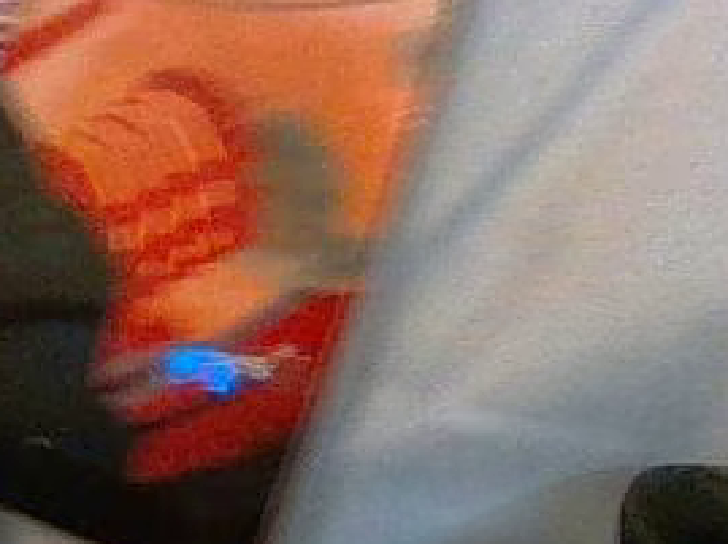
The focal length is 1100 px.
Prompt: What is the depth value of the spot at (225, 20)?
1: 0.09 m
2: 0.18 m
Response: 1

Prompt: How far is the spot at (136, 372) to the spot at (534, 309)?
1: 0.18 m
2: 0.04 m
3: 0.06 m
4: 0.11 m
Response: 2

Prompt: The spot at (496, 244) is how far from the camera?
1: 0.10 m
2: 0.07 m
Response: 1

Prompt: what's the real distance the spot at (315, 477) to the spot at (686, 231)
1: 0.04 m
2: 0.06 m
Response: 1

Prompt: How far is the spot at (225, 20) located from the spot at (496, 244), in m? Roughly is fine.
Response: 0.03 m

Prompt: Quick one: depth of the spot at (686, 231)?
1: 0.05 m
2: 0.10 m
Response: 2

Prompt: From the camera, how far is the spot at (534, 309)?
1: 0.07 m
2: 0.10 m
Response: 2

